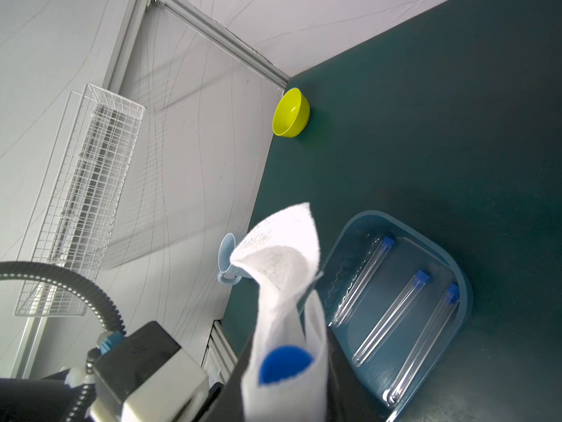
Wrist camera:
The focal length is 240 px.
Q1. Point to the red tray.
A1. Red tray not found

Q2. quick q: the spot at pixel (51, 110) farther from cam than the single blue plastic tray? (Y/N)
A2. Y

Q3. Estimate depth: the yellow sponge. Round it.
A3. Can't see any yellow sponge

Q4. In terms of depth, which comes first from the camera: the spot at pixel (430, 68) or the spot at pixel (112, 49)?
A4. The spot at pixel (430, 68)

